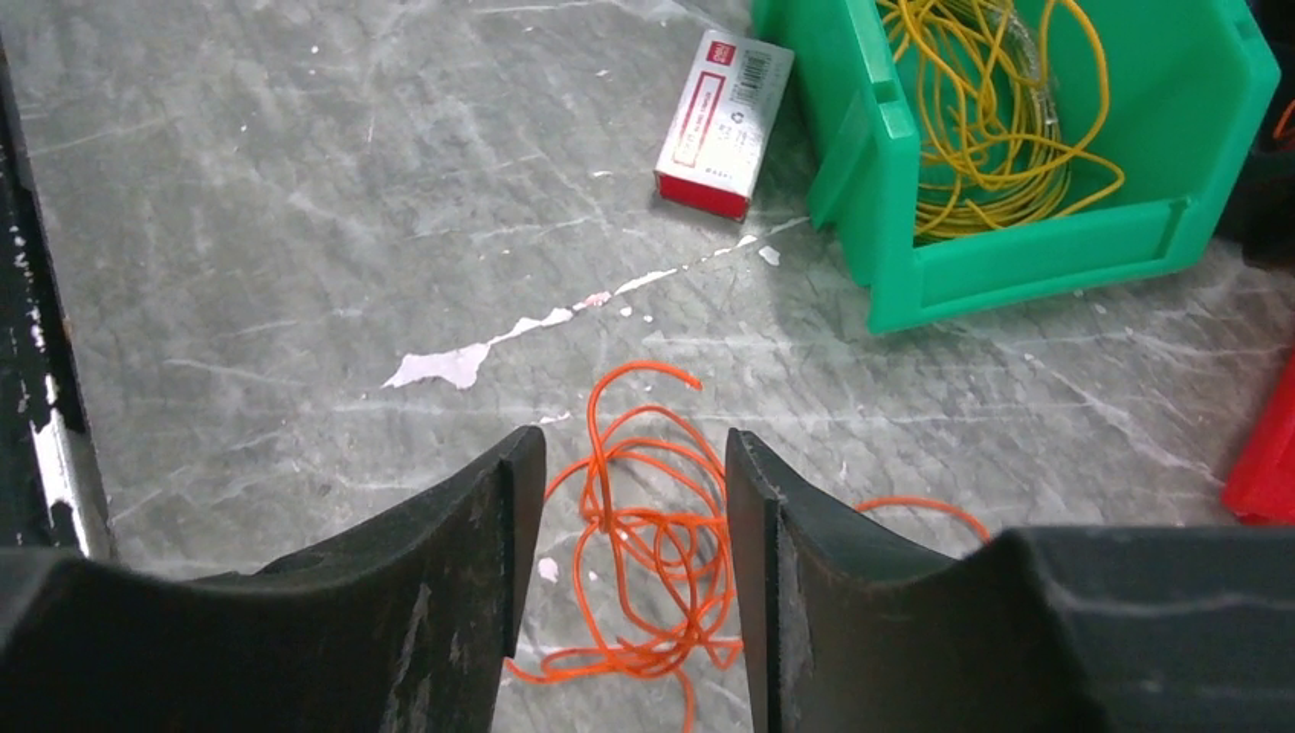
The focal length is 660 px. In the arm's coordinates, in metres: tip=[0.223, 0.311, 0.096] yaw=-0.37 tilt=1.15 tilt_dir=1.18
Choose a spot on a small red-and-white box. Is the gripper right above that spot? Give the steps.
Small red-and-white box: pixel (712, 153)
Where the gripper would land: (635, 485)
Gap right in the image ≈ 0.029 m
Gap up in the image ≈ 0.122 m
Image right, in the arm's axes = (cos(yaw), sin(yaw)) = (cos(-0.37), sin(-0.37)) = (0.932, -0.362)
Image up, in the arm's axes = (-sin(yaw), cos(yaw)) = (0.362, 0.932)
Move = gap right × image right + gap up × image up = 0.029 × (0.932, -0.362) + 0.122 × (0.362, 0.932) = (0.071, 0.103) m
Goal = tip + move = (0.223, 0.311) + (0.071, 0.103) = (0.294, 0.414) m
Distance to move = √(0.071² + 0.103²) = 0.125 m
Lined up (within 0.02 m)? 0.125 ≥ 0.02, so no
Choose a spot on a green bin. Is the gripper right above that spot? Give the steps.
Green bin: pixel (1188, 57)
Where the gripper would land: (635, 485)
Gap right in the image ≈ 0.175 m
Gap up in the image ≈ 0.127 m
Image right, in the arm's axes = (cos(yaw), sin(yaw)) = (cos(-0.37), sin(-0.37)) = (0.932, -0.362)
Image up, in the arm's axes = (-sin(yaw), cos(yaw)) = (0.362, 0.932)
Move = gap right × image right + gap up × image up = 0.175 × (0.932, -0.362) + 0.127 × (0.362, 0.932) = (0.209, 0.055) m
Goal = tip + move = (0.223, 0.311) + (0.209, 0.055) = (0.432, 0.366) m
Distance to move = √(0.209² + 0.055²) = 0.216 m
Lined up (within 0.02 m)? 0.216 ≥ 0.02, so no
